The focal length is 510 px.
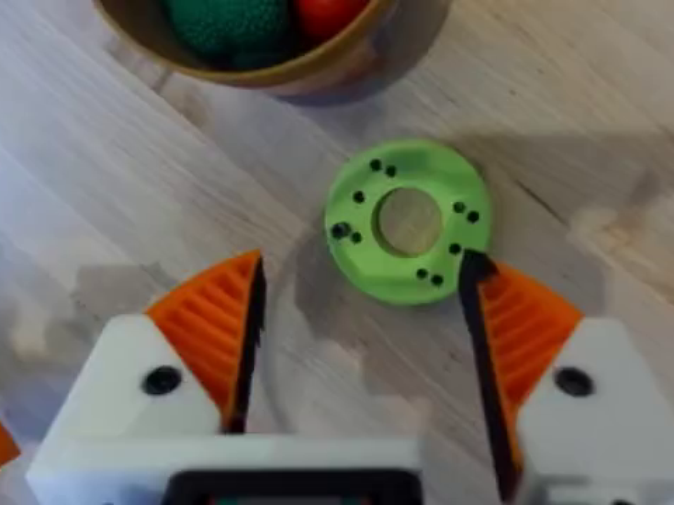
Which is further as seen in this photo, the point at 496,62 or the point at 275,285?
the point at 275,285

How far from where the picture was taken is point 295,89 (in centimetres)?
23.7

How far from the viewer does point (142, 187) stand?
12.44 inches

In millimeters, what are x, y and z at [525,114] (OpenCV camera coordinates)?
(100, -73, 267)

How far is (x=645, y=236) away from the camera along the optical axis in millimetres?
262

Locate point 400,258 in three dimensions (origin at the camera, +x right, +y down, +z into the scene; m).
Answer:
(0.034, 0.003, 0.270)

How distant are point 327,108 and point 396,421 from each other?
186mm

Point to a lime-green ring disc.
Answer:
(407, 223)

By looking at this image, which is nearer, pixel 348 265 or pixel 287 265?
pixel 348 265

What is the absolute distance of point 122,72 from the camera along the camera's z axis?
0.309m

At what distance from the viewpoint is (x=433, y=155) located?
0.853ft

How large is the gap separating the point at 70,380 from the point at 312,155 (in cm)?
21.9

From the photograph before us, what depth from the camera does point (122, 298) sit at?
32.9cm

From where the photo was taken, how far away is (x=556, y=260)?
10.74 inches

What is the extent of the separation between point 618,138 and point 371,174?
0.423ft

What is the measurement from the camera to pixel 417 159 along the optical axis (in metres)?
0.262

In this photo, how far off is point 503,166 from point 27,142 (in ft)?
0.949
